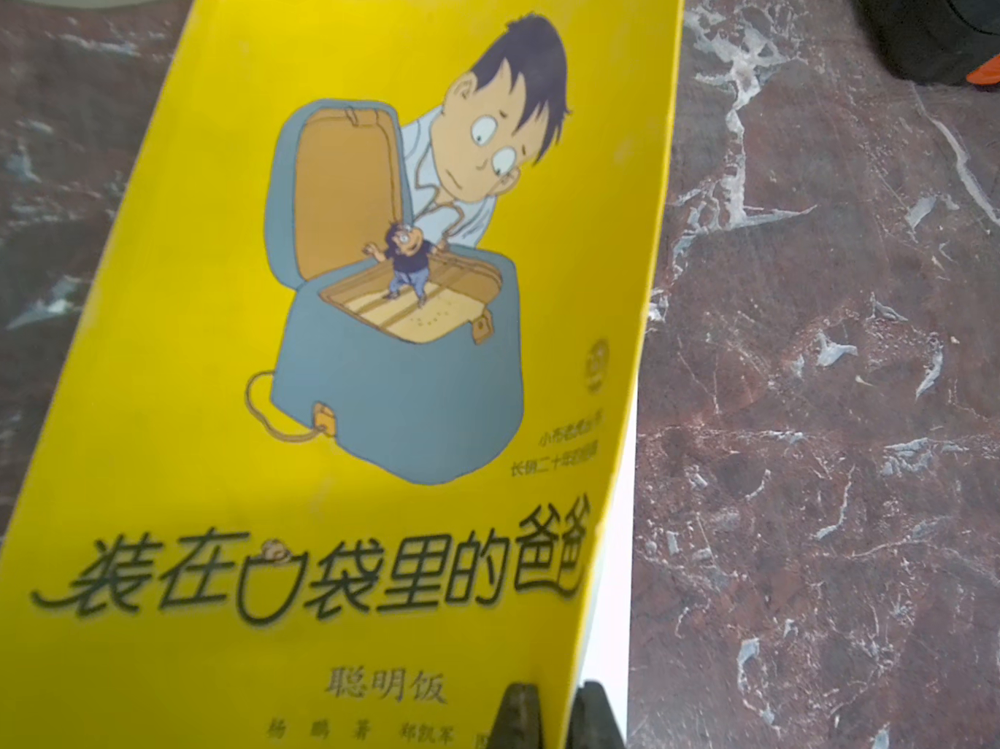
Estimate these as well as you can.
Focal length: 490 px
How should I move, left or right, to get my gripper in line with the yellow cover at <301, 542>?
Left, no doubt.
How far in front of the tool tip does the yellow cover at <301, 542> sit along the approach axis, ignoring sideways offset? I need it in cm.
I'd say 2.4 cm.
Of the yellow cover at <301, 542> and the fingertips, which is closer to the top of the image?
The yellow cover at <301, 542> is nearer the top of the image than the fingertips.
